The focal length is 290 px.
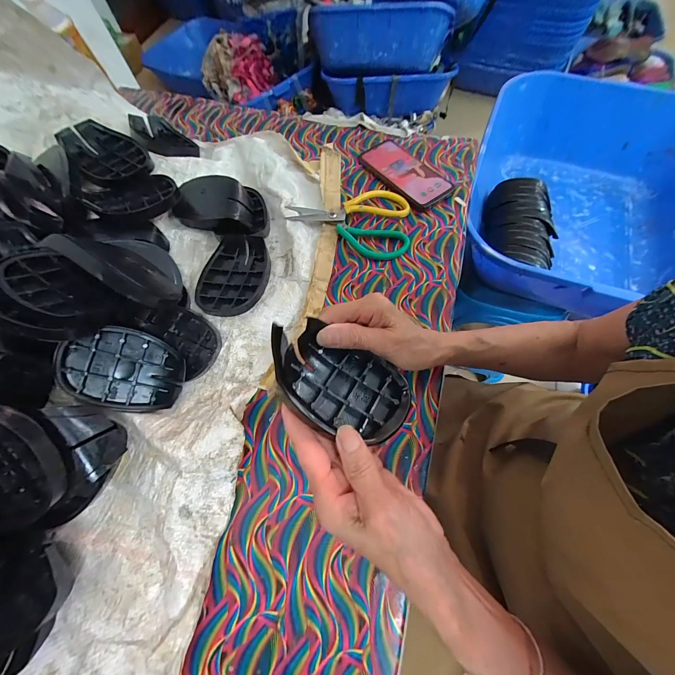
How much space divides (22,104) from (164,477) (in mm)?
611

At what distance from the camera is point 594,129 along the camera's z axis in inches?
31.47

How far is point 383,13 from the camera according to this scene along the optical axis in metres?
1.34

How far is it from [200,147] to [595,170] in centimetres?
101.9

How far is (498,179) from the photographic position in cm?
84.4

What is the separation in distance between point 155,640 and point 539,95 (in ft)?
4.17

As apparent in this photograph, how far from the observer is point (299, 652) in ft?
0.83

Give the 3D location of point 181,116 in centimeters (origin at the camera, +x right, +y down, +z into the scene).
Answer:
(-31.7, -45.0, 58.4)

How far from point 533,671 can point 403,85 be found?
6.296 ft

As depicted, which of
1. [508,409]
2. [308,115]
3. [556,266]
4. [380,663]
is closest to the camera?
[380,663]

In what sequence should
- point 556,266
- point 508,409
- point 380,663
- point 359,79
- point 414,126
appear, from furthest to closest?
point 414,126 > point 359,79 > point 556,266 > point 508,409 > point 380,663

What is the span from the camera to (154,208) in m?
0.39

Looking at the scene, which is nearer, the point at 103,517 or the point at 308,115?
the point at 103,517

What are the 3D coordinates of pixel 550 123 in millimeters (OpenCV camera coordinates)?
(594, -595, 800)

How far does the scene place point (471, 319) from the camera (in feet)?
2.44

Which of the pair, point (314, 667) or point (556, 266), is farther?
point (556, 266)

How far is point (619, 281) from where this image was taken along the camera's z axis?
660 millimetres

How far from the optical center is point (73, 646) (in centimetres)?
26.3

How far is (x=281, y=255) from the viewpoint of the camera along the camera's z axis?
16.87 inches

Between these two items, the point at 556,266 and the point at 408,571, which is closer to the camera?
the point at 408,571

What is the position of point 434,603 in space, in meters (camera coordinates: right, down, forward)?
(0.060, 0.165, 0.179)

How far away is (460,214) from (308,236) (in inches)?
9.66

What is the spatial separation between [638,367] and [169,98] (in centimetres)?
88.5
